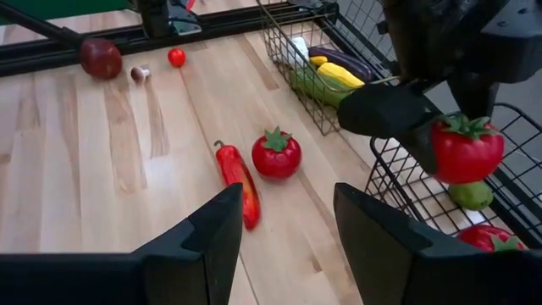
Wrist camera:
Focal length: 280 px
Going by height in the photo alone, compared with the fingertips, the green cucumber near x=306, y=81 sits higher.
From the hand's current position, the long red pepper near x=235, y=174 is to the left.
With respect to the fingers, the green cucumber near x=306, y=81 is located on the right.
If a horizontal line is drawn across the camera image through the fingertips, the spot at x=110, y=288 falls below it.
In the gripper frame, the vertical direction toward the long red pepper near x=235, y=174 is down.
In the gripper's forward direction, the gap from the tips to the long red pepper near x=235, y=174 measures 23.9 centimeters.
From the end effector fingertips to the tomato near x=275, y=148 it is 25.4 centimeters.
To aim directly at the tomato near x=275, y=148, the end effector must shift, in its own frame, down.
